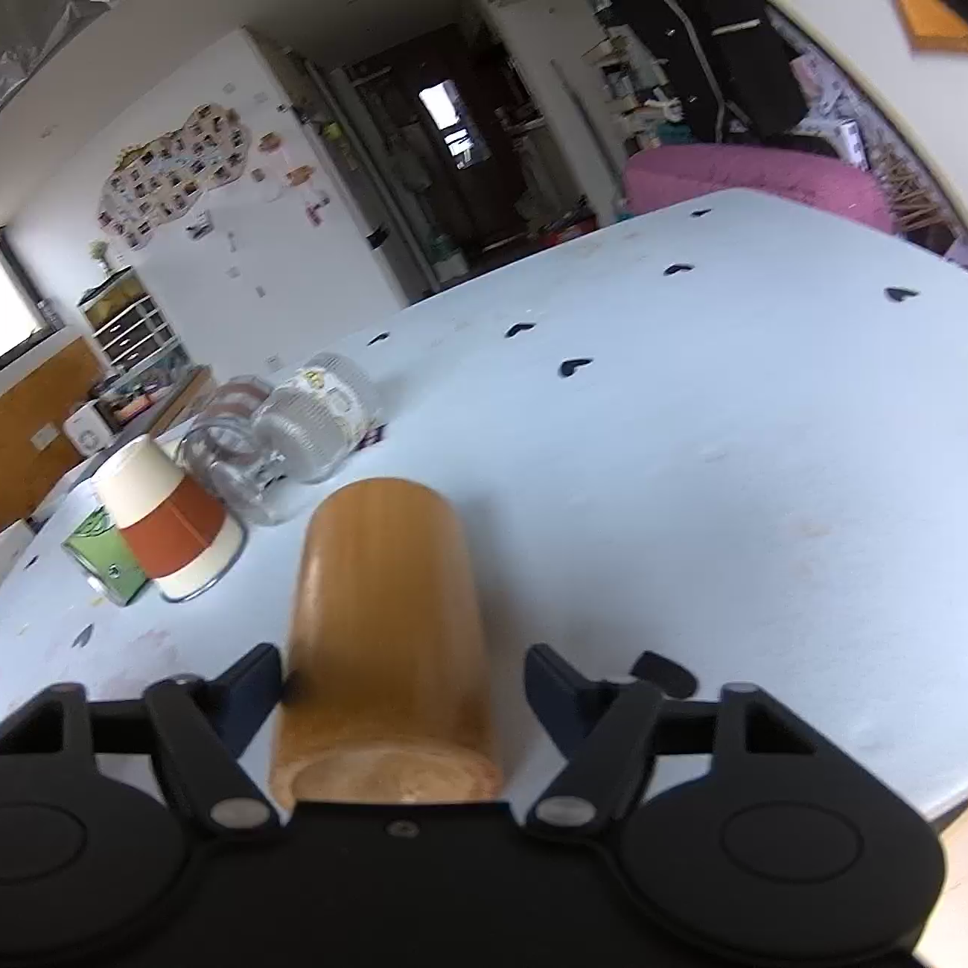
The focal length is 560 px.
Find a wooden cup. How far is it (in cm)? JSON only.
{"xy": [385, 717], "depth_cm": 11.9}
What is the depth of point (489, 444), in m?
0.34
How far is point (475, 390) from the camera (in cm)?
40.4
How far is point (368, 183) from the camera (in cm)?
274.6
